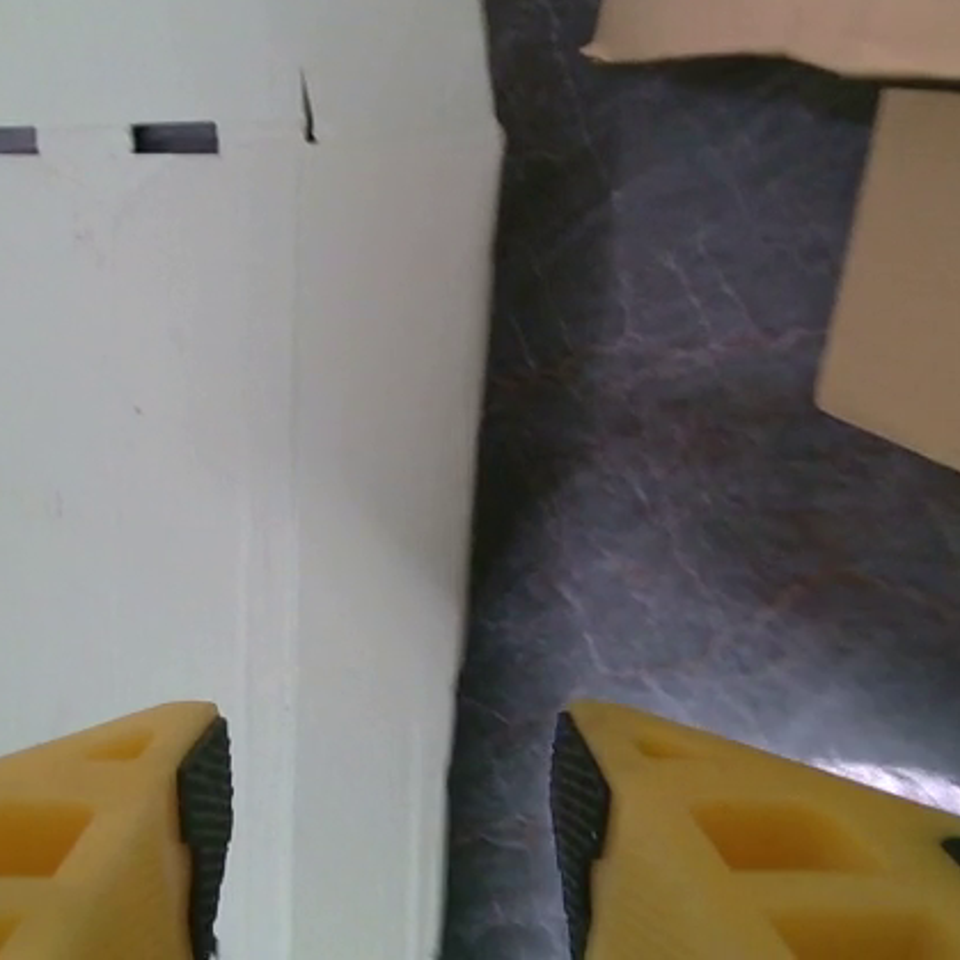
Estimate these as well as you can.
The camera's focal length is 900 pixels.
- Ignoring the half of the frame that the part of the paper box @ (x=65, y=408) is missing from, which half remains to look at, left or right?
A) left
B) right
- A
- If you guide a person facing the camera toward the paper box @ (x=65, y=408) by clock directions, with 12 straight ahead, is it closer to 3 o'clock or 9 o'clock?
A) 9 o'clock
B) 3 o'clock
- B
